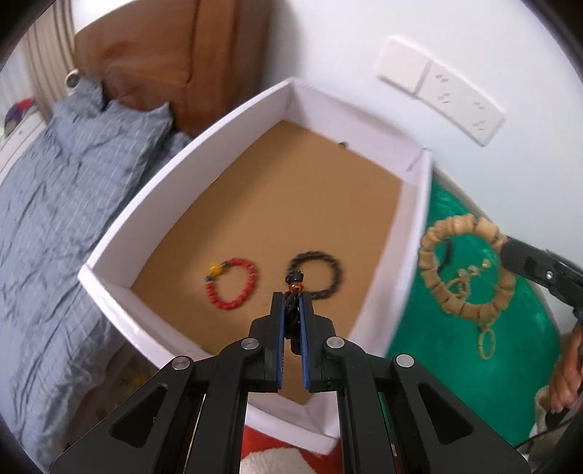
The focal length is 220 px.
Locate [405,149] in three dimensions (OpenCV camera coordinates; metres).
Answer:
(0.217, -0.172, 0.356)

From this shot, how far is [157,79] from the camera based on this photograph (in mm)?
448

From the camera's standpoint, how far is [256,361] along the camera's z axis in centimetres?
7.2

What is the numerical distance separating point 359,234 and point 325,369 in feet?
0.972

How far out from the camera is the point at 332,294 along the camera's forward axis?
11.60 inches

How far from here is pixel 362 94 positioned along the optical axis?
0.375 meters

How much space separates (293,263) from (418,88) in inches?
15.20

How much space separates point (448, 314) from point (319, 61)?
55.2cm

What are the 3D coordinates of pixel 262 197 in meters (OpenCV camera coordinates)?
(-0.041, -0.069, 0.343)

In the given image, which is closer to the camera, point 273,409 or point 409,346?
point 273,409

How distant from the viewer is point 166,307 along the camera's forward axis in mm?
254

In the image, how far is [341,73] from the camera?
0.360m

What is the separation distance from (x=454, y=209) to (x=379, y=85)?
30.3 centimetres

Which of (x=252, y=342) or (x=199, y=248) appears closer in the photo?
(x=252, y=342)

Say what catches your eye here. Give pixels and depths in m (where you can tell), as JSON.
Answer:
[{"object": "white box", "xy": [109, 288], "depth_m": 0.181}, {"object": "dark beaded strand", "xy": [294, 292]}]

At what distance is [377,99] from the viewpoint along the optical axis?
1.195ft

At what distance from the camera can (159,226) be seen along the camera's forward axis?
0.879 feet

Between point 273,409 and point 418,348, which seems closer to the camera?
point 273,409
